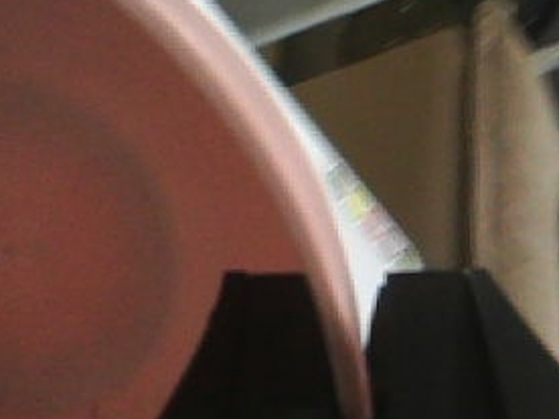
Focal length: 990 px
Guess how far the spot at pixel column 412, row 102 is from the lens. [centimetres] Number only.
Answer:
156.3
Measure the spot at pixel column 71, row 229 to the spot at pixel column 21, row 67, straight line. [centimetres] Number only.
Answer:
2.8
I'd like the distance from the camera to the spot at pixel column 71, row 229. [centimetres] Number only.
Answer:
16.5
